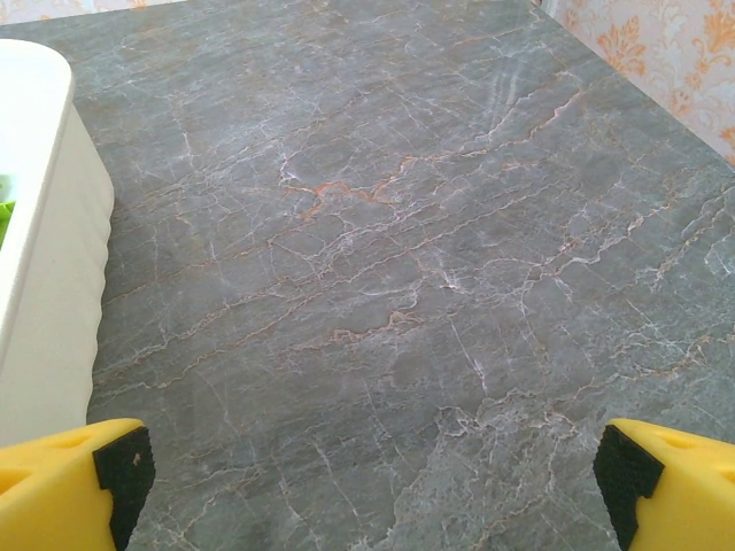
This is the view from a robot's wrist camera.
> Compute the up-down displacement of the white tub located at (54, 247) from the gripper's pointing axis in the gripper frame.
up by 19 millimetres
> The white tub, left of the hand or right of it?
left
> how far forward must the claw go to be level with the white tub
59 millimetres
